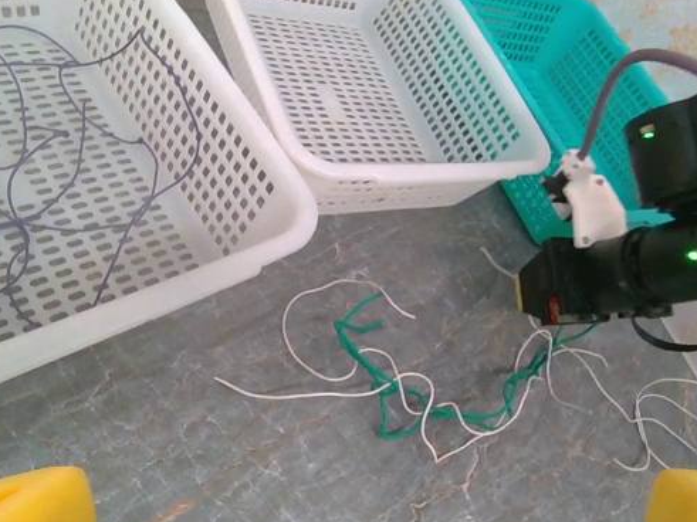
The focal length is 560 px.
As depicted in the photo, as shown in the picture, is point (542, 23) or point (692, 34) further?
point (542, 23)

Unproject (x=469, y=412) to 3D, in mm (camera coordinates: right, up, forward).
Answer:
(98, -123, 445)

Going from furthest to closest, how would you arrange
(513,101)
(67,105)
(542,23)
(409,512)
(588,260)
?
(542,23)
(513,101)
(67,105)
(588,260)
(409,512)

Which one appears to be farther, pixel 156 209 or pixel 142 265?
pixel 156 209

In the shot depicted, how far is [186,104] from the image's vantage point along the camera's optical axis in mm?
408

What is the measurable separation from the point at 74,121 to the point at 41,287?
149 mm

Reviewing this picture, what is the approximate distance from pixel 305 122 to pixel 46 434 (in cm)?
35.0

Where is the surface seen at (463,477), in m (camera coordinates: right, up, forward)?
(0.087, -0.164, 0.411)

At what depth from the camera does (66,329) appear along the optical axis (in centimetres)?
25.5

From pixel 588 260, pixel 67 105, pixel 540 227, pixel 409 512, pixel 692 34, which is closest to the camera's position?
pixel 409 512

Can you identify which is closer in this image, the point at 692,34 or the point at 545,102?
the point at 692,34

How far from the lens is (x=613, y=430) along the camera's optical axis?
1.625 ft

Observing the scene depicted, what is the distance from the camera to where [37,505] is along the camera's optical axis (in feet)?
0.26

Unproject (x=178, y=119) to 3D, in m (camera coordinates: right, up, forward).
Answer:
(-0.125, 0.103, 0.417)

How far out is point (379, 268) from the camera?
1.607 feet

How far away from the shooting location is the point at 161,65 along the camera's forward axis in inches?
16.40

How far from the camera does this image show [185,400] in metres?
0.36

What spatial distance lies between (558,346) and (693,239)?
0.21 m

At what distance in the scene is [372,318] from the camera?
0.46 m

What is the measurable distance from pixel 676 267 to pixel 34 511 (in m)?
0.37

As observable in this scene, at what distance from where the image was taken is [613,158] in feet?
2.34

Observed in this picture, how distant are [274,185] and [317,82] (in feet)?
0.84

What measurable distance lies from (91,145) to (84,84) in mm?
65
